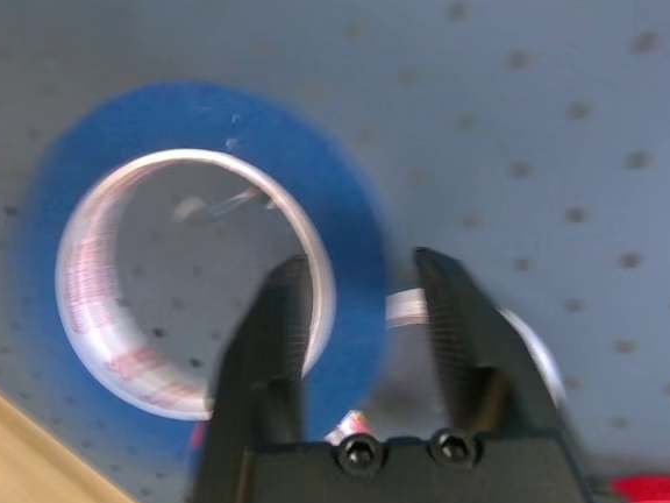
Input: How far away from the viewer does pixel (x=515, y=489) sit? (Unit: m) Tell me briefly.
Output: The camera sees pixel (x=515, y=489) at a depth of 0.063 metres.
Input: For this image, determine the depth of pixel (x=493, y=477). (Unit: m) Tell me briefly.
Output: Relative to the camera, pixel (x=493, y=477) sits at a depth of 0.064 metres.
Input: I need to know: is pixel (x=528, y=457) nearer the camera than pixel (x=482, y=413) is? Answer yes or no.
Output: yes
